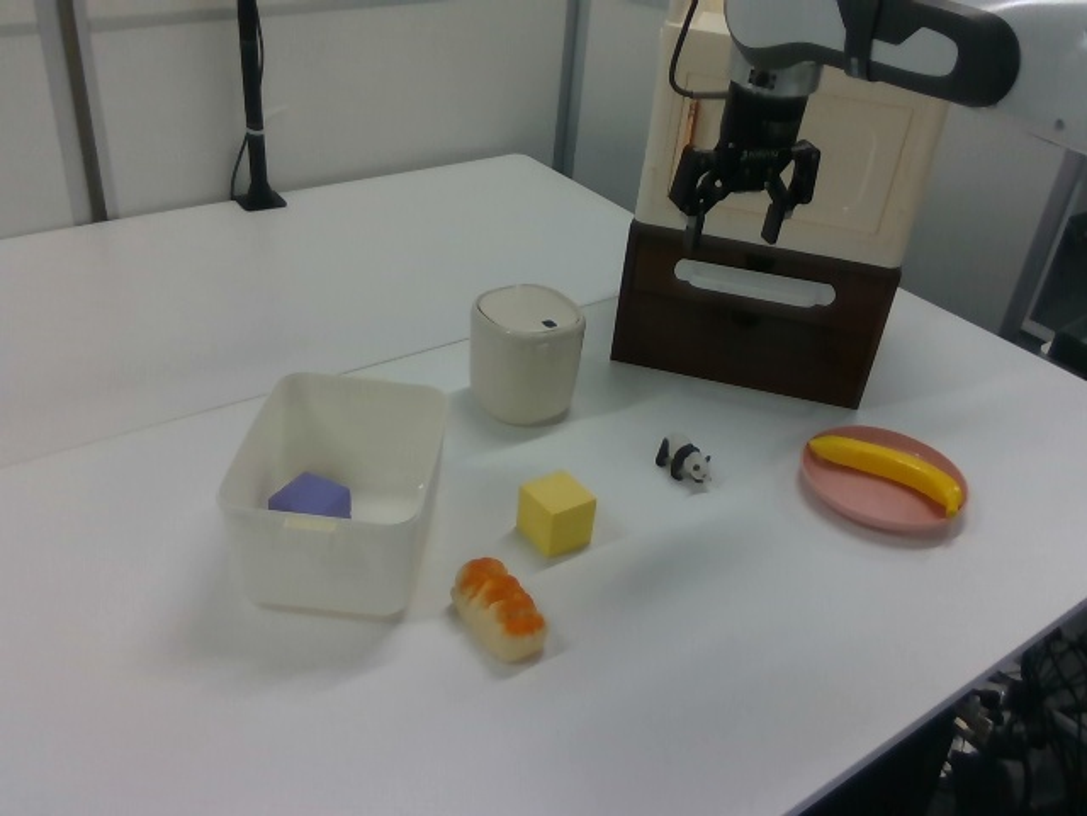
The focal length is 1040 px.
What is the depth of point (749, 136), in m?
0.97
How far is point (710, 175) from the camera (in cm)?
103.4
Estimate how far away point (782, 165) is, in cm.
102.6
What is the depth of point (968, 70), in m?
0.68
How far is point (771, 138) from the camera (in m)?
0.97
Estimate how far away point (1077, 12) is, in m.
0.65
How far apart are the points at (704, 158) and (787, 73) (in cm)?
10.8
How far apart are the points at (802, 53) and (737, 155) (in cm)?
22.2
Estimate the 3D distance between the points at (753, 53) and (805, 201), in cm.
27.3
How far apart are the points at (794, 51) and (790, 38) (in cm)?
1.1
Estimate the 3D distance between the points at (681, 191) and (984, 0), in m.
0.38
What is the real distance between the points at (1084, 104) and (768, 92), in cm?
34.3
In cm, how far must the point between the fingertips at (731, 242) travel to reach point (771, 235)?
4.5
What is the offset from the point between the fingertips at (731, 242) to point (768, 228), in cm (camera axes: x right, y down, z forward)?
4.1, -1.6, 1.0
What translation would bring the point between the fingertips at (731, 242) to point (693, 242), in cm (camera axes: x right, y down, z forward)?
-4.2, 0.4, -2.5
